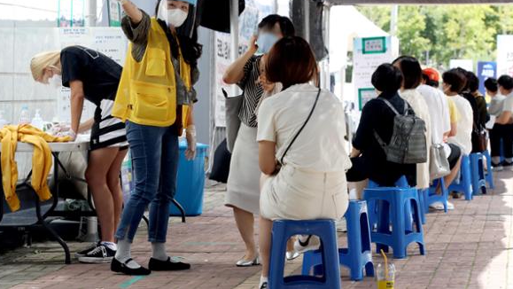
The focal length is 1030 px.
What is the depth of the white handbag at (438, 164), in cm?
984.4
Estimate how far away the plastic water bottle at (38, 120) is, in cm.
825.0
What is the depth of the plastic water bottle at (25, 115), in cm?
864.8
